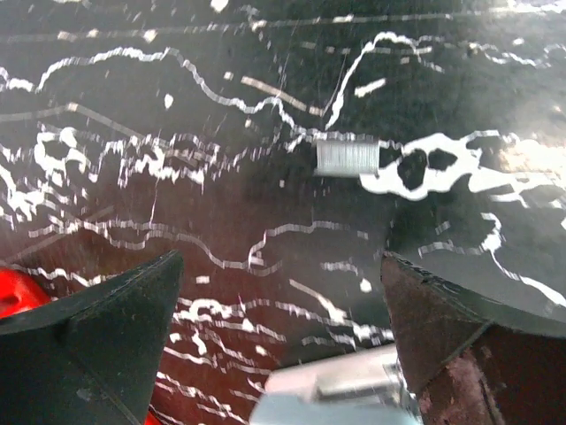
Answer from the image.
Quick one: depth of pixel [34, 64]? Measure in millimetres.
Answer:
172 millimetres
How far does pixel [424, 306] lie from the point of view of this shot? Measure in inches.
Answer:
4.1 inches
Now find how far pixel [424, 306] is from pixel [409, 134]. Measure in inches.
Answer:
2.5 inches
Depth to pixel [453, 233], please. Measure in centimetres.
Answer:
14.0 centimetres
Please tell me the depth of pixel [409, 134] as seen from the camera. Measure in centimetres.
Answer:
12.8 centimetres
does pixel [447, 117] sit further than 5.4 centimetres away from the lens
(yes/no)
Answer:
yes
